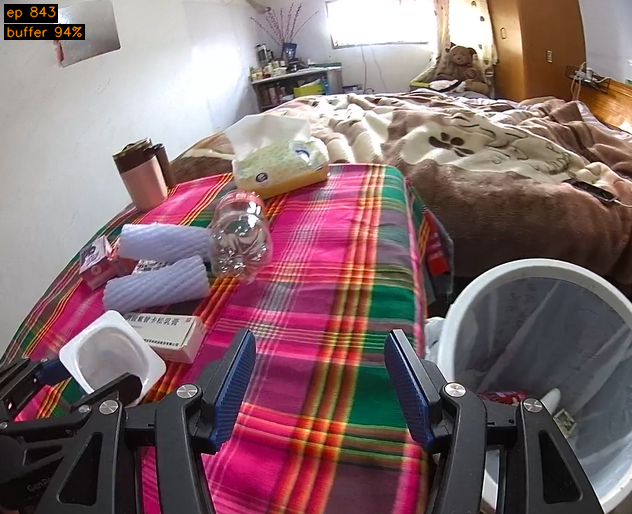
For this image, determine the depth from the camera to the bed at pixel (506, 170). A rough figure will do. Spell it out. twenty-one inches
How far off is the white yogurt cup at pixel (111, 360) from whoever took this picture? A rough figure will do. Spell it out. six inches
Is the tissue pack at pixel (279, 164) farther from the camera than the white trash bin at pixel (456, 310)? yes
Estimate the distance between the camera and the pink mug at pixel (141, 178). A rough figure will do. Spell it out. eighteen inches
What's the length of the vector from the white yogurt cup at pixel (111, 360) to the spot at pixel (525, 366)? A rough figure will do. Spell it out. sixteen inches
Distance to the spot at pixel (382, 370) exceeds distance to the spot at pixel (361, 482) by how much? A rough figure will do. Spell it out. two inches
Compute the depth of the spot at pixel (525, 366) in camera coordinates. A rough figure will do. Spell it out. ten inches
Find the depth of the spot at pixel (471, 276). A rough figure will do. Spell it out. nineteen inches
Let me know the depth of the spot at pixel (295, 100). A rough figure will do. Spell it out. fifty-eight inches
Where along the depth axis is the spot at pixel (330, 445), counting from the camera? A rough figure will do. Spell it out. five inches
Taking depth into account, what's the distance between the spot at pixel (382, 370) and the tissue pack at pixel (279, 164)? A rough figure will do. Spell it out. twelve inches
